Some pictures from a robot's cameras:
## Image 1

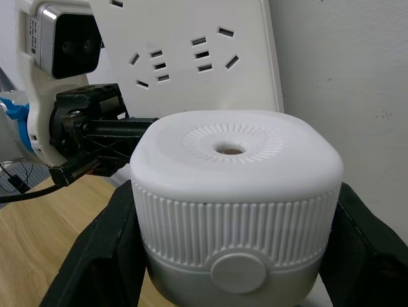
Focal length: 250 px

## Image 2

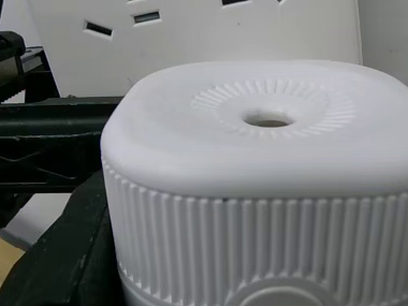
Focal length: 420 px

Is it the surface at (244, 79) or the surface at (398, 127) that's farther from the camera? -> The surface at (244, 79), I'd say.
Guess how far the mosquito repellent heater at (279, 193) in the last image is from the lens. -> Depth: 2.2 inches.
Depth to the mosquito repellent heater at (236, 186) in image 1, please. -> That's 2.2 inches.
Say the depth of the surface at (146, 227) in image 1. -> It's about 2.5 inches away.
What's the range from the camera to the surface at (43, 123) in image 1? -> Looks like 6.0 inches.
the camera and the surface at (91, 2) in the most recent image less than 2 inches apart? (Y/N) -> N
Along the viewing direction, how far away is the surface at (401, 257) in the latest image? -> Its depth is about 2.4 inches.
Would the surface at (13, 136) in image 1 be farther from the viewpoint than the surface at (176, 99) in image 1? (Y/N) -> Y
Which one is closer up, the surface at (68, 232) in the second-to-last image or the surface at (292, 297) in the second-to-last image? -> The surface at (292, 297) in the second-to-last image is nearer.
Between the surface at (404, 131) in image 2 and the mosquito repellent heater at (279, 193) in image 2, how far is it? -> ~0.9 inches
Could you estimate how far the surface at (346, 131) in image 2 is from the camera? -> 2.5 inches, roughly.
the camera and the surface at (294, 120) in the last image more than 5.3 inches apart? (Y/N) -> N
